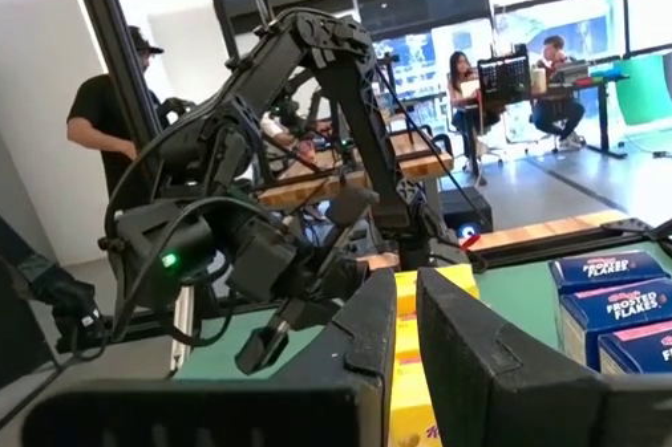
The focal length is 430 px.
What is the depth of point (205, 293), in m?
0.684
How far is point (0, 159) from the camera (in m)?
3.480
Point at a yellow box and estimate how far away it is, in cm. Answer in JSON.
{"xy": [415, 431], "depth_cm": 22.8}
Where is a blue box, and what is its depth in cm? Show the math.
Location: (594, 272)
Edge pixels: (554, 278), (656, 261)
Apparent size = sqrt((656 - 554)**2 + (278 - 261)**2) = 103 px
Physical size ~ 6.9 cm
Distance = focal length * physical size / apparent size = 430 * 6.9 / 103 = 28.8 cm
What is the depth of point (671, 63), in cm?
399.6
